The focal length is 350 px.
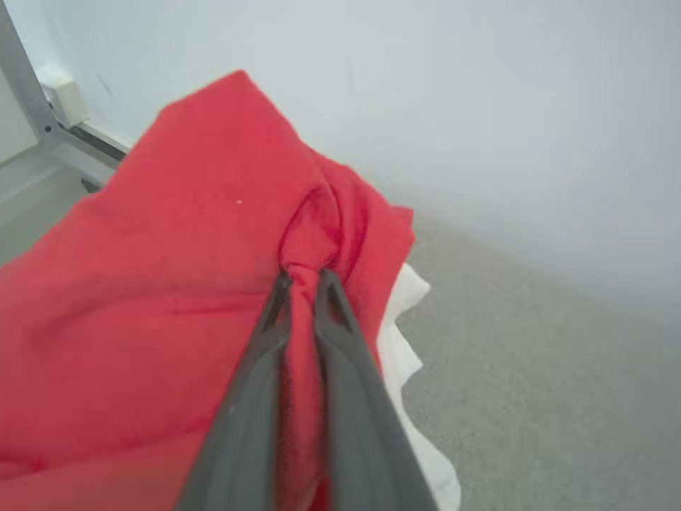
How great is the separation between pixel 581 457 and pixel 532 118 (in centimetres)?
28.8

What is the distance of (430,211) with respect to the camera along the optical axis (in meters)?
0.44

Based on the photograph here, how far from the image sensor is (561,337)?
0.852 feet

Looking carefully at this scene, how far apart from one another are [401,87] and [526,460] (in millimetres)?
342

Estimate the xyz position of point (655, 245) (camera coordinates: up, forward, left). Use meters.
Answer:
(0.009, 0.367, -0.317)

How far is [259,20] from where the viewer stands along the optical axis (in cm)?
38.1

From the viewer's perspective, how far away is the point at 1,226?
0.56 metres

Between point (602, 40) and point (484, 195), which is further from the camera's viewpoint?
point (484, 195)

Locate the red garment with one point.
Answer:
[129, 283]

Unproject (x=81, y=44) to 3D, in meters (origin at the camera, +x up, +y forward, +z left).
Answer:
(0.335, 0.489, 0.405)

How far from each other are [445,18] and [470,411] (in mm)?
329

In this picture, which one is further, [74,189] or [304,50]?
[74,189]

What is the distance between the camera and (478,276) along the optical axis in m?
0.28

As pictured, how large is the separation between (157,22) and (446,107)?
0.39 metres

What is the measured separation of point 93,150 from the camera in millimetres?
610

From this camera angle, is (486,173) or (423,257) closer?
(423,257)

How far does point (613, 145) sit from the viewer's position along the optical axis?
0.33m

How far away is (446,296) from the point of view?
254 mm
